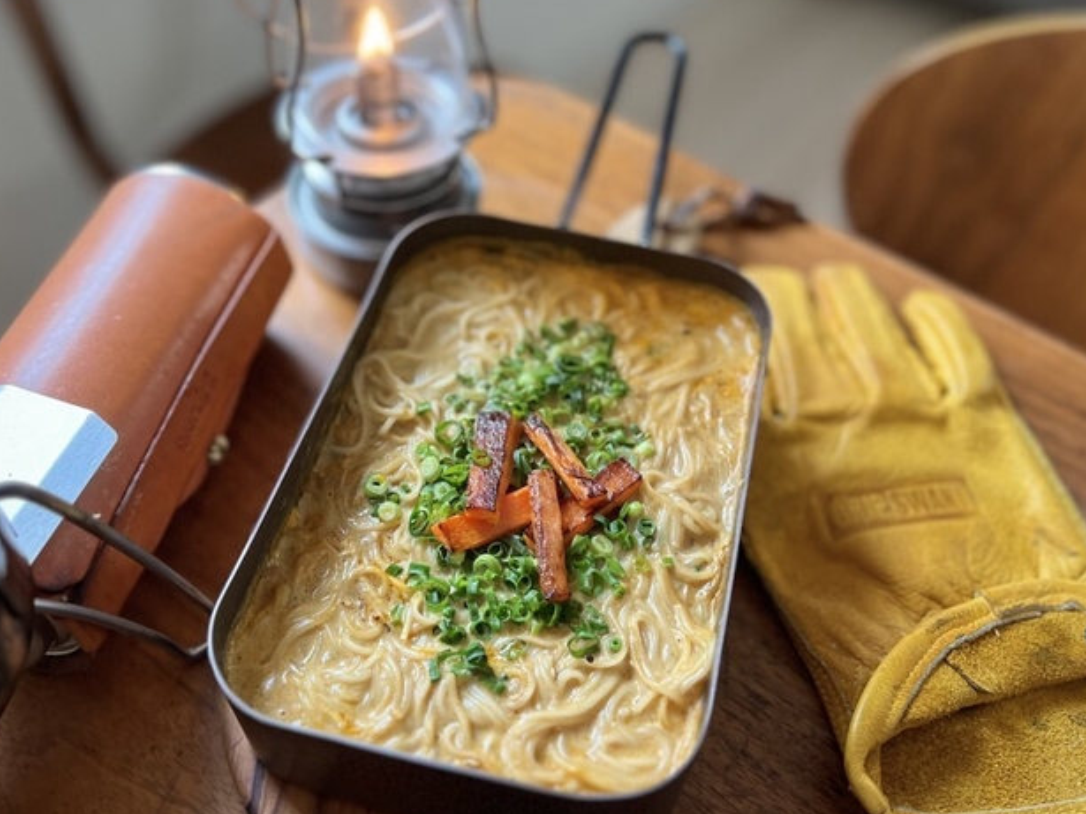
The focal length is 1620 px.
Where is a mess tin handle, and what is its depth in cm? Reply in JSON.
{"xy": [664, 131], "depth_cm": 50.4}
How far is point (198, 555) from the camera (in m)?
0.451
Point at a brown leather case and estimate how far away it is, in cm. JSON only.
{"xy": [142, 357], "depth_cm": 43.1}
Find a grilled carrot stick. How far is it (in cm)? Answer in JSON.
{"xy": [548, 535], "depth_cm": 41.1}
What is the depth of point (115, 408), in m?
0.420
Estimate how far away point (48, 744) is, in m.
0.415
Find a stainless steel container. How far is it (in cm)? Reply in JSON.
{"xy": [433, 777], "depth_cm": 36.2}
